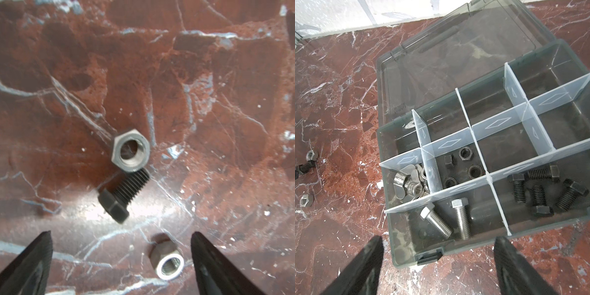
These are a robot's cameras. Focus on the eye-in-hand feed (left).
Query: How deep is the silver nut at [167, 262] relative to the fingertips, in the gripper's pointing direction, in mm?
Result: 21
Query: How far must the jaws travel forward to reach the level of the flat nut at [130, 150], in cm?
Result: 4.0
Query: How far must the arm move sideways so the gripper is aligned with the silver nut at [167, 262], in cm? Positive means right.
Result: 3.7
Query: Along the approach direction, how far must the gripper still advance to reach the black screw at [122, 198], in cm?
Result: 1.9
